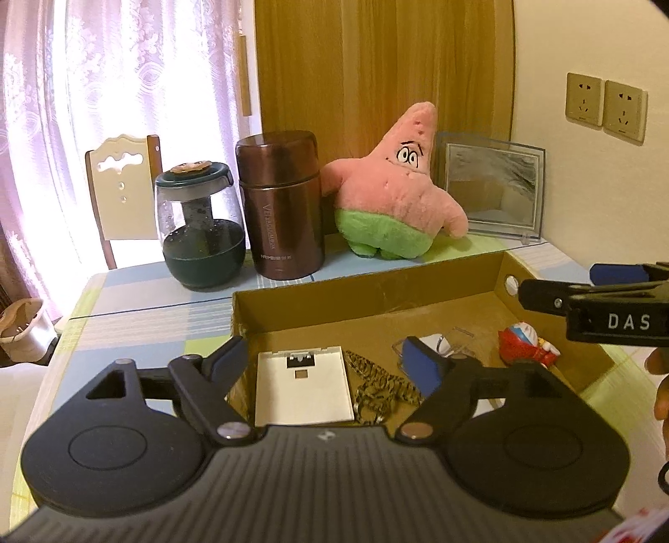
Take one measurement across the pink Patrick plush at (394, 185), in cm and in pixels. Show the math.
Real size: about 17.8 cm
Edges: (376, 145), (424, 253)
Size in the image = sqrt((424 - 376)^2 + (253 - 145)^2) = 118 px
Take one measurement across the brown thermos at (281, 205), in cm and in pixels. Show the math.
Real size: about 10.5 cm
Edges: (243, 210), (321, 201)
Size in the image = sqrt((321 - 243)^2 + (210 - 201)^2) = 79 px
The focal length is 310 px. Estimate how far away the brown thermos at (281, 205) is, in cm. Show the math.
Distance = focal length * real size / size in the image = 310 * 10.5 / 79 = 41.2 cm
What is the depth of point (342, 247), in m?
0.509
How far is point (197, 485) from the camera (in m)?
0.041
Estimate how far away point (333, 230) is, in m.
0.492
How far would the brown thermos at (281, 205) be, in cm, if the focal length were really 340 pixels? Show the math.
Distance = focal length * real size / size in the image = 340 * 10.5 / 79 = 45.2 cm
